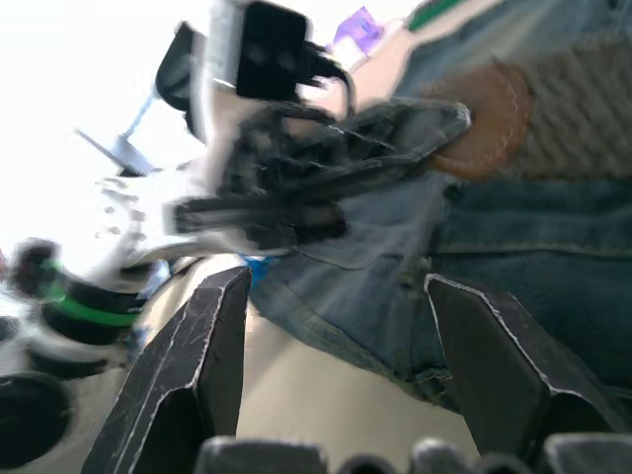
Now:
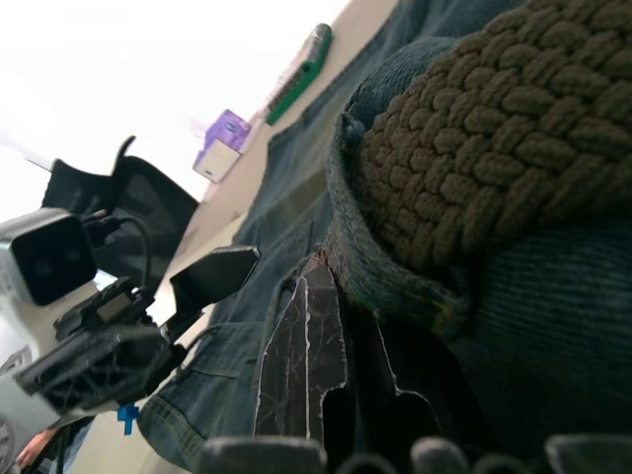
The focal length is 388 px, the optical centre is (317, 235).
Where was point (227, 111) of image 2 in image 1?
[363, 8]
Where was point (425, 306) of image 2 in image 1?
on the gripper
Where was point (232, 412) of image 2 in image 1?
[345, 295]
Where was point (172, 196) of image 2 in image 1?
hidden
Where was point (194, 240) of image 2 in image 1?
hidden
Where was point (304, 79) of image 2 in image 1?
out of view
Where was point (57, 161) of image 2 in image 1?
[186, 22]
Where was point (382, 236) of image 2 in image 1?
moved
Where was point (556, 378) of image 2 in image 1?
on the gripper
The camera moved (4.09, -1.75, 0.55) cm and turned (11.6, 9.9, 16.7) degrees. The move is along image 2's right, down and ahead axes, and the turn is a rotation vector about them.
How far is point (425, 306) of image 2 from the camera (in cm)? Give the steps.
Same point in image 1: it moves with the camera, so can't triangulate
Estimated depth ~ 6.2 cm
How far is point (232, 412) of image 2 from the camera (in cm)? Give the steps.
Same point in image 1: (345, 295)
Lens distortion: small
Without the rotation = (345, 295) rotated by (-11.6, -9.9, -16.7) degrees = (307, 377)
Disparity in x = 307 - 232 = 75 px
Pixels from centre = 307 - 317 = -10 px
Depth = (focal length * move right - pixels from centre * move ahead) / disparity = (388 * 4.09 - (-10) * 0.55) / 75 = (1586.92 - (-5.5)) / 75 = 1592.42 / 75 = 21.2 cm
